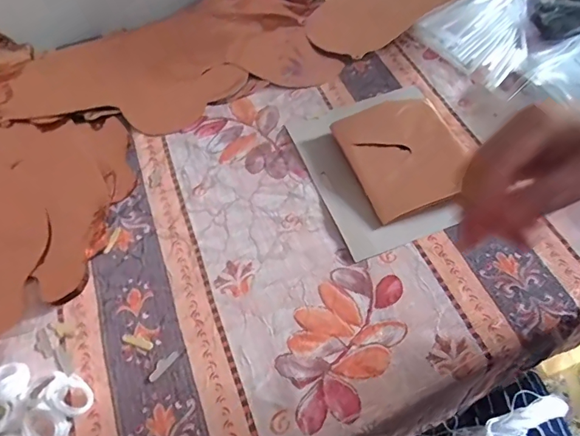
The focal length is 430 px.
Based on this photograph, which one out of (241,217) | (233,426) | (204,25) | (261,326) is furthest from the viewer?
(204,25)

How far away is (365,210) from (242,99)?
214mm

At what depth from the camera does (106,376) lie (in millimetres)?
355

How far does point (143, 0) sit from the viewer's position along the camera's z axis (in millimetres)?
671

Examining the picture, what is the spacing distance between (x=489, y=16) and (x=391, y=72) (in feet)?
0.46

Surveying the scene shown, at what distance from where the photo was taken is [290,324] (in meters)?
0.36

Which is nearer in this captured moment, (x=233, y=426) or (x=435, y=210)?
(x=233, y=426)

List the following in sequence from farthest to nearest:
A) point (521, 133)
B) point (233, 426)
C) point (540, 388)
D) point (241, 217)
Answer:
point (540, 388)
point (241, 217)
point (233, 426)
point (521, 133)

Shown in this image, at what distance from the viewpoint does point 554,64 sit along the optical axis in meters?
0.47

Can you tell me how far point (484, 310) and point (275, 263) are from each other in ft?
0.62

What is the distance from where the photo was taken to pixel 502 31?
0.51 m

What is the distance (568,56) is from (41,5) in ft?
2.37

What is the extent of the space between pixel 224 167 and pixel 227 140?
3.8cm

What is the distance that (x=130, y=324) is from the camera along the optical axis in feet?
1.24

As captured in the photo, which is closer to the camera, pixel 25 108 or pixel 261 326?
pixel 261 326

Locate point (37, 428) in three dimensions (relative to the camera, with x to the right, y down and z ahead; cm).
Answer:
(-18.1, 15.4, 32.7)

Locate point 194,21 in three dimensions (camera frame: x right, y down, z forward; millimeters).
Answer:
(-128, -268, 624)

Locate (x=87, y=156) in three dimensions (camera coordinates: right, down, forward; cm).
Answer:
(-21.4, -6.5, 49.2)

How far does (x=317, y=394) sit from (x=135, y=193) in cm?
27.2

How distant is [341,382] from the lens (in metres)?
0.33

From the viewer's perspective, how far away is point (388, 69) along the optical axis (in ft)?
1.75

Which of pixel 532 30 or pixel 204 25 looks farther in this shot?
pixel 204 25

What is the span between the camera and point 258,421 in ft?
1.06
